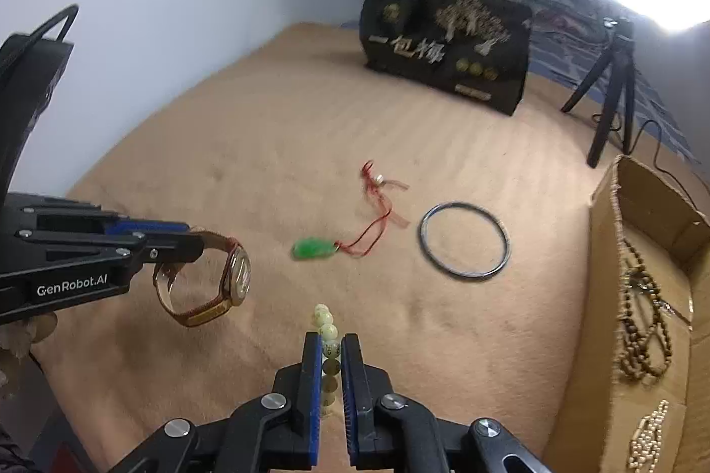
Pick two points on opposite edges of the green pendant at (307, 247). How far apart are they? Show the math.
Real span: about 3.2 cm
Edge pixels: (292, 249), (335, 245)
Apparent span = sqrt((335 - 292)^2 + (249 - 245)^2) = 43 px
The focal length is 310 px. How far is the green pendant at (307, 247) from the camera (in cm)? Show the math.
Distance = focal length * real span / apparent span = 310 * 3.2 / 43 = 23.1 cm
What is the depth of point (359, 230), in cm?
22.8
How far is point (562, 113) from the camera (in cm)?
31.3
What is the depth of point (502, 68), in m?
0.27
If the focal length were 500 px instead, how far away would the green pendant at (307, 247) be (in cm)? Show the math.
Distance = focal length * real span / apparent span = 500 * 3.2 / 43 = 37.2 cm
